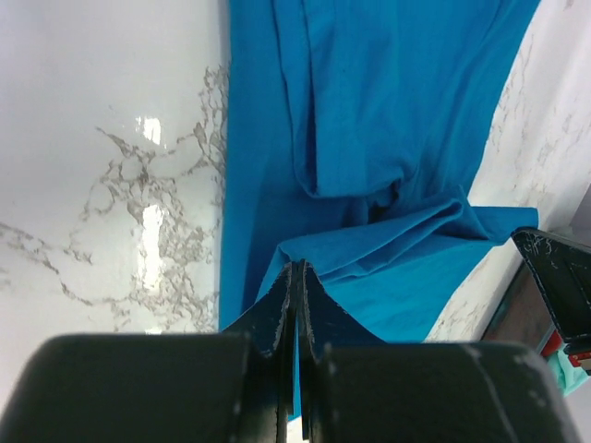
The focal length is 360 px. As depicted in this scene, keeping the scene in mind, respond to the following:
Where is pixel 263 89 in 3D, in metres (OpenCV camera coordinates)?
(-0.016, -0.057, 0.155)

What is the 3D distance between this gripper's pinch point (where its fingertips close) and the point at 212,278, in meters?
0.06

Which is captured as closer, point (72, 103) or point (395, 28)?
point (72, 103)

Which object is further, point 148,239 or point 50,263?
point 148,239

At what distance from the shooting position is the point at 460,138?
263 millimetres

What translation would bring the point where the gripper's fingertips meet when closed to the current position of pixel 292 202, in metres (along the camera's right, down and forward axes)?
(-0.003, -0.030, 0.047)

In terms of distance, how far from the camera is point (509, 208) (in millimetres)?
261

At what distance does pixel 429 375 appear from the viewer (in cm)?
3.3

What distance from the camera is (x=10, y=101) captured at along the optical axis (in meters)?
0.11

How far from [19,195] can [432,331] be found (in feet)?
1.39

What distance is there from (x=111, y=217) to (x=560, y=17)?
1.192 feet

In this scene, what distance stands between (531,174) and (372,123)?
1.012 ft

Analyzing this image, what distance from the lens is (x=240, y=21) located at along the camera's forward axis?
13.8 cm

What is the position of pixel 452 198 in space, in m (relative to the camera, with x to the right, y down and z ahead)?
(0.093, -0.015, 0.220)

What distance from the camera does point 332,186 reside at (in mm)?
187

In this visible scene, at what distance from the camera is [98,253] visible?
148 millimetres

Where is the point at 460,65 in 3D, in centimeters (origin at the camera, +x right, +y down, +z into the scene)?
(10.4, -10.2, 23.3)

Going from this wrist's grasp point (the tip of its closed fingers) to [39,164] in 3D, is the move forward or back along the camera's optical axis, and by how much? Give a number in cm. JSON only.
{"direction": "back", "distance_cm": 2.7}

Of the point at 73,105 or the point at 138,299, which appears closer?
the point at 73,105

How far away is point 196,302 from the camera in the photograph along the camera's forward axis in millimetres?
191

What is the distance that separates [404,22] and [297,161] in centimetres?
9.3

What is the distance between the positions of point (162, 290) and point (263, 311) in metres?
0.10

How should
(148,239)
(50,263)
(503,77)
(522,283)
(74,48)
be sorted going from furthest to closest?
1. (522,283)
2. (503,77)
3. (148,239)
4. (50,263)
5. (74,48)

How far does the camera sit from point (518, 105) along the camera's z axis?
316 mm

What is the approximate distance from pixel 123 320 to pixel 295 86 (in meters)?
0.14

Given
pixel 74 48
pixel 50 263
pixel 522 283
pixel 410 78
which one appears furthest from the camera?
pixel 522 283

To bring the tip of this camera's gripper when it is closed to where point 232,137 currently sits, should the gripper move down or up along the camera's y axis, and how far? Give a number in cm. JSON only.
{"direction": "up", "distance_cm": 5.6}
